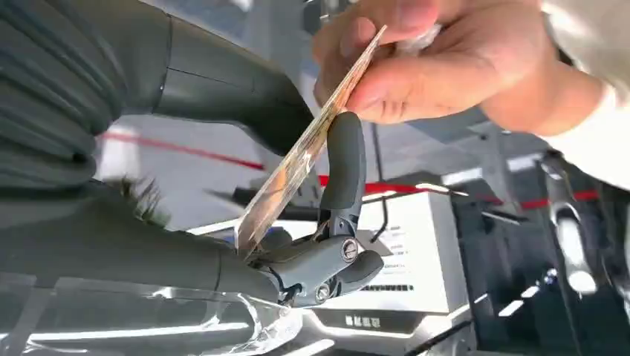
Tell me the distance between the camera and the point at <264, 22>. I need it in meters. Format: JSON -> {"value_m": 1.21}
Distance to the point at <200, 19> exceeds distance to the point at <269, 36> by how much (meters)? Format: JSON -> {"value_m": 0.32}
At what distance from the camera does the point at <572, 241> appear (meters)? Format: JSON -> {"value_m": 1.41}
If I drew a straight line from the point at <200, 19> to the point at <264, 22>, how long would it be (meters)? Format: JSON -> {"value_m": 0.50}
Let me check the distance from the point at <572, 241> to the point at <269, 36>. I need it in meters. Format: JSON -> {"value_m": 1.55}
